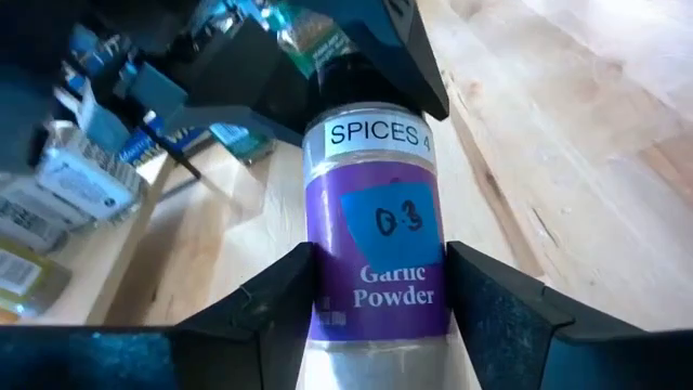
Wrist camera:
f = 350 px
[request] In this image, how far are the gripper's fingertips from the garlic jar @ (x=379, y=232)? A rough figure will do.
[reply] 2 centimeters
